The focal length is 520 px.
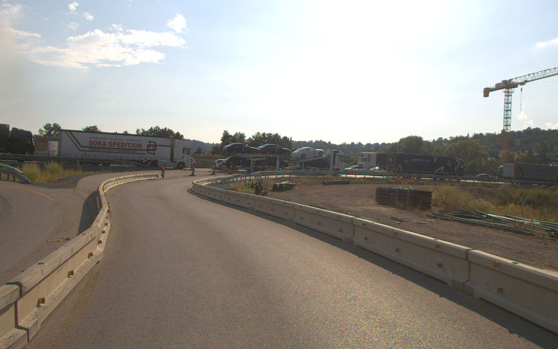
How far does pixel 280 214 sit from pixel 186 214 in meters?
3.03

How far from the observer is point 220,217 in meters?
15.1

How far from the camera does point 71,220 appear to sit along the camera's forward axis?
13.9 metres

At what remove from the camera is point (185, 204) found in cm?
1995

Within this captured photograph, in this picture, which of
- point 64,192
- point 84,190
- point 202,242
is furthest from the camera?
point 84,190

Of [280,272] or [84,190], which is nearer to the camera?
[280,272]

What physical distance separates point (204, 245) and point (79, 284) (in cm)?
369

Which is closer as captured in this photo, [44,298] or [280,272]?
[44,298]

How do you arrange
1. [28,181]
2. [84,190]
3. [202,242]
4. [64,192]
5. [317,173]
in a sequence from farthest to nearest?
[317,173] > [28,181] > [84,190] > [64,192] > [202,242]

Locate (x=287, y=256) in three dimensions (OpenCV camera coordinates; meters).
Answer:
(0.14, 1.33, 8.82)

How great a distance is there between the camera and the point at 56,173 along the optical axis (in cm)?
4524

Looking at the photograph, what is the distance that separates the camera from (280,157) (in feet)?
252

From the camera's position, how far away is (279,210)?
1559 centimetres

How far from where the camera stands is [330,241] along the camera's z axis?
10613 millimetres

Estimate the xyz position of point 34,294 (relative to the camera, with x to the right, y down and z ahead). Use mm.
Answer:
(-2290, 1074, 4853)

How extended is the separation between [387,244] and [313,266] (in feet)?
5.37

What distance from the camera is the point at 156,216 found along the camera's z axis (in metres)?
15.4

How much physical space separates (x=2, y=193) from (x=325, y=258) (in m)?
19.6

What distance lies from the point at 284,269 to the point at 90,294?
2741mm

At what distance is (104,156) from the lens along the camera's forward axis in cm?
6444

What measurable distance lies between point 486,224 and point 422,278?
49.6 feet

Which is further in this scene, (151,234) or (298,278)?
(151,234)

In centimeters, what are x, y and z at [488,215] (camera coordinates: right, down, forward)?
(936, 174, 2316)
